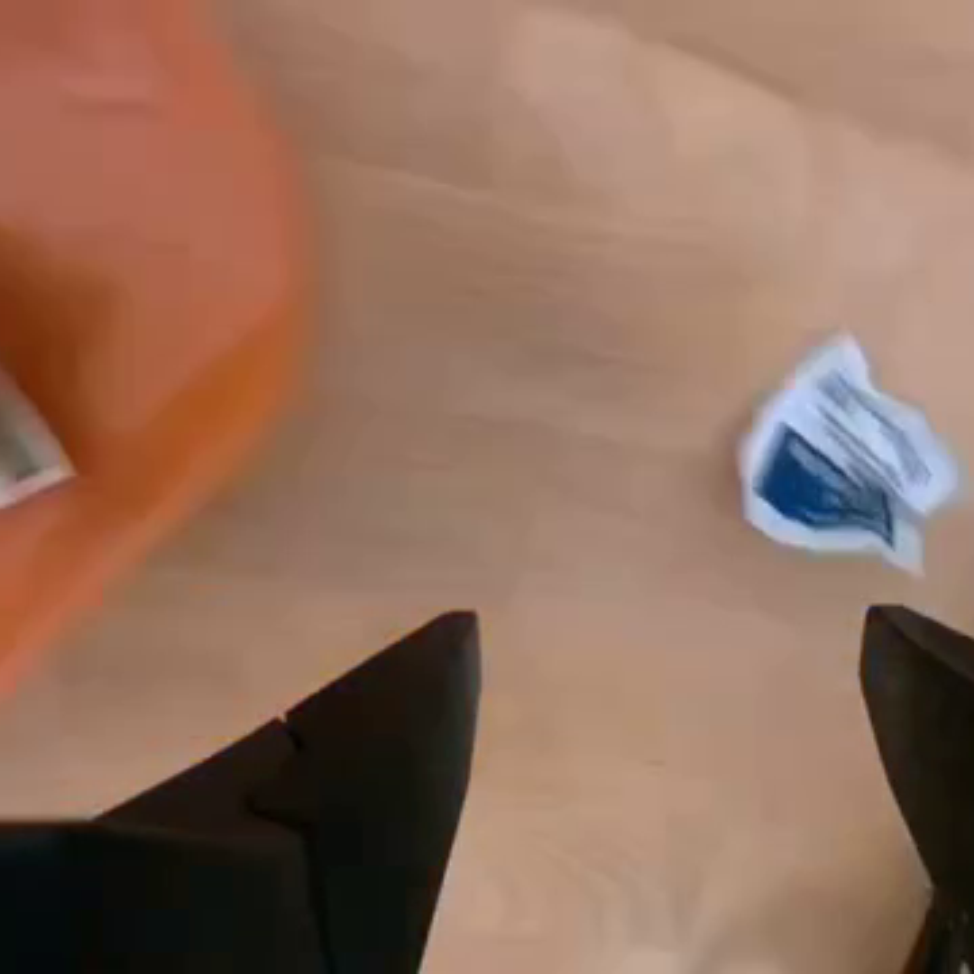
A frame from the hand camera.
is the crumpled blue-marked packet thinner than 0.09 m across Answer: yes
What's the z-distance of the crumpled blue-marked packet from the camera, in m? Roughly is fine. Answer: 0.20 m
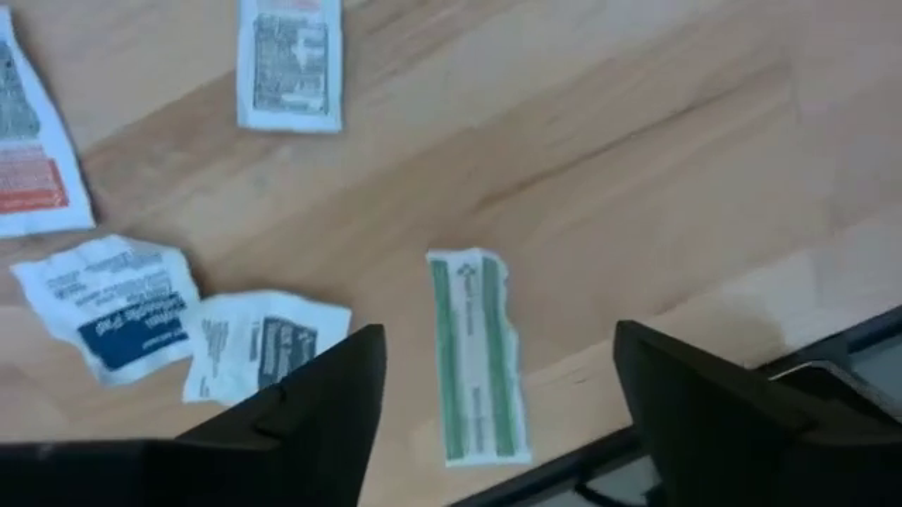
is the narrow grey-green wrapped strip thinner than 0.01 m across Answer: no
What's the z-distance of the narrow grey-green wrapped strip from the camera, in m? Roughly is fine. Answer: 0.17 m
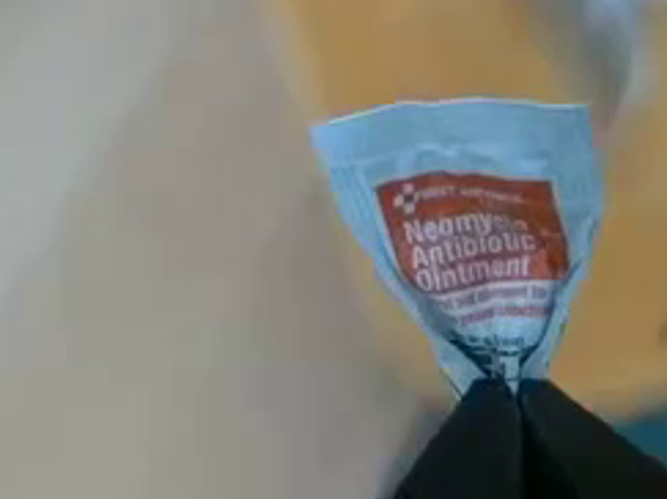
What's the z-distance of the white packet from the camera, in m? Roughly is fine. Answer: 0.11 m
